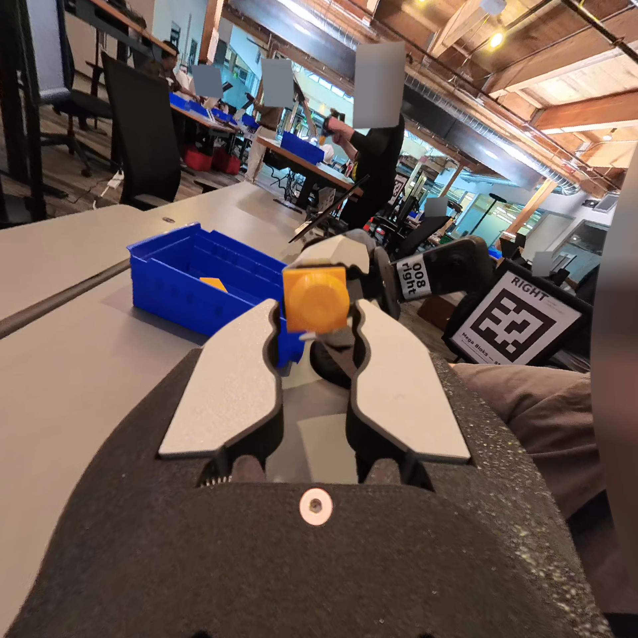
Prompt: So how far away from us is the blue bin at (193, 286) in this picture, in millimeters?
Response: It's about 391 millimetres away.

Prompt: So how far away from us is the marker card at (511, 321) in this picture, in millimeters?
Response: It's about 749 millimetres away.

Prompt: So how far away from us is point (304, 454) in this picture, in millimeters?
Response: It's about 359 millimetres away.

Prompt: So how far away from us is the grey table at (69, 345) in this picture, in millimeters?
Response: It's about 333 millimetres away.

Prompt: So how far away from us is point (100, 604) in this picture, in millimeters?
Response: It's about 38 millimetres away.

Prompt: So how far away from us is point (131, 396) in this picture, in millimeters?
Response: It's about 319 millimetres away.

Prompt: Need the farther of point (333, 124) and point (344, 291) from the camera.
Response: Point (333, 124) is farther.

